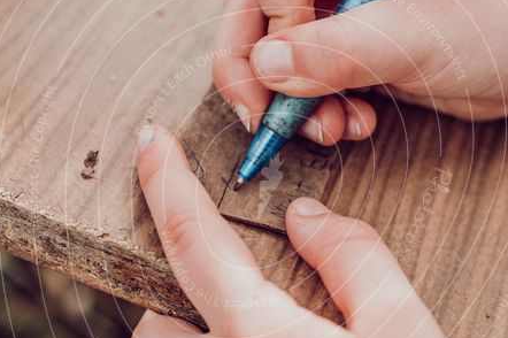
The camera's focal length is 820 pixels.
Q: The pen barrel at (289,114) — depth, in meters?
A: 0.220m or so.
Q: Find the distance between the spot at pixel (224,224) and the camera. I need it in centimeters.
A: Estimated at 21.3cm.
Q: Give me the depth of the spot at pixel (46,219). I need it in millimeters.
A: 210mm.
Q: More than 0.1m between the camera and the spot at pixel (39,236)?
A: yes
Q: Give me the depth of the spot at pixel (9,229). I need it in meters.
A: The camera is 0.219m from the spot at pixel (9,229).
